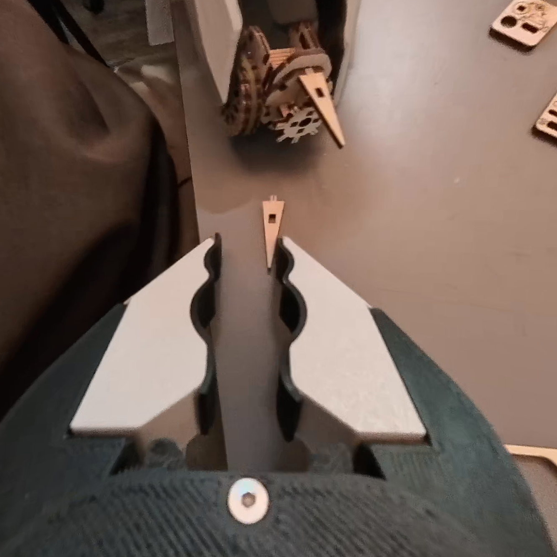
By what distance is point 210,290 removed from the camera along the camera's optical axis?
10.2cm

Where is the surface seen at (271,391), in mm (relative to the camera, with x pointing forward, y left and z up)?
(145, 4, -48)

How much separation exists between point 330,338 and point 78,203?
136 mm

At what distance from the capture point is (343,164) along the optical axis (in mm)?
163

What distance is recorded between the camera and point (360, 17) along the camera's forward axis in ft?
0.581

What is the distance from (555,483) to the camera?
0.433 ft

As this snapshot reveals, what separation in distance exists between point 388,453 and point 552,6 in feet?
0.709

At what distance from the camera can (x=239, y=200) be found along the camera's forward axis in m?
0.163

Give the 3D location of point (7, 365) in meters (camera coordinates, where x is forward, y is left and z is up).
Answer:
(0.131, 0.113, -0.036)

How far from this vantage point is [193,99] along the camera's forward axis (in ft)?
0.578

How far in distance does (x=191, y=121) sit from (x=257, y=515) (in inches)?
6.96

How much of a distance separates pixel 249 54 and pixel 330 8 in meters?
0.043

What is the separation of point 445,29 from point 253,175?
0.120m

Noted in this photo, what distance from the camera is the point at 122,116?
0.191 metres

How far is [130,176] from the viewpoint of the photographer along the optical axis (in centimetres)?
17.3

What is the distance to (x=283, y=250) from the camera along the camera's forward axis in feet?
0.405

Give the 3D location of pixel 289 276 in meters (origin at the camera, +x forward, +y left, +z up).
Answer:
(0.106, -0.003, 0.001)
